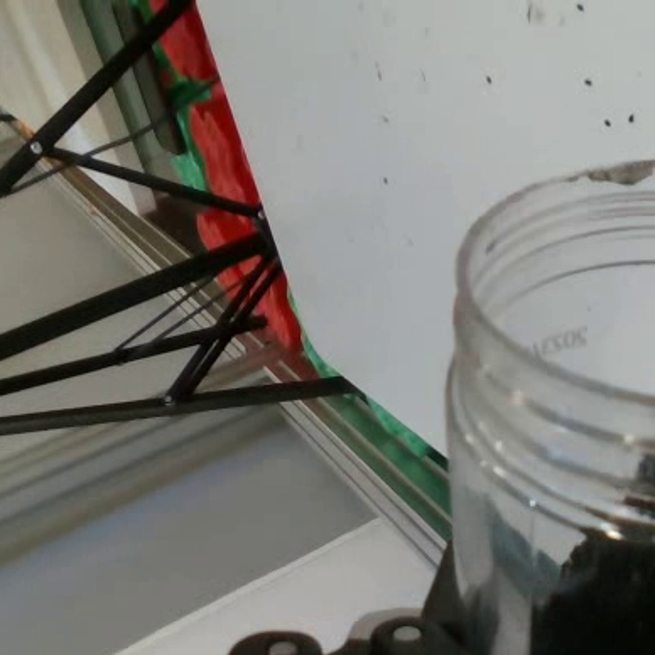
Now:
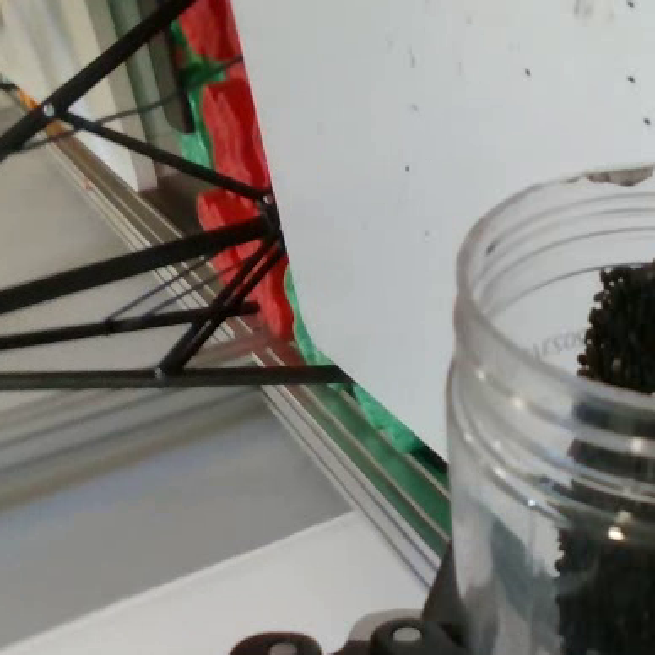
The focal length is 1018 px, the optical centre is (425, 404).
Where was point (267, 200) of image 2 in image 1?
[261, 216]
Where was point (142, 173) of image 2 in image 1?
[140, 197]
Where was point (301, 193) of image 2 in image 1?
[289, 209]
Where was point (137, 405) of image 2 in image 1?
[149, 434]
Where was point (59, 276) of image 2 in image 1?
[62, 312]
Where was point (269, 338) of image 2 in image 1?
[280, 351]
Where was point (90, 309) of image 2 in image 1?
[100, 341]
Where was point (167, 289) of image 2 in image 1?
[178, 309]
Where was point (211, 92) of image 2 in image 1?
[198, 111]
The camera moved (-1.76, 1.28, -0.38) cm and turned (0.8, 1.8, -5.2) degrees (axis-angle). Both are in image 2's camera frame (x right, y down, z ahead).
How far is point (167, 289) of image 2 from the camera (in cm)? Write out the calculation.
Same point in image 1: (178, 309)
Lens distortion: small
Without the rotation = (178, 309) rotated by (-0.8, -1.8, 5.2) degrees = (153, 299)
Disparity in x = 153 - 167 = -14 px
Pixels from centre = 153 - 425 = -272 px
Depth = (focal length * move right - pixels from centre * move ahead) / disparity = (1018 * (-1.76) - (-272) * (-0.38)) / (-14) = (-1791.68 - 103.36) / (-14) = -1895.04 / (-14) = 135.4 cm
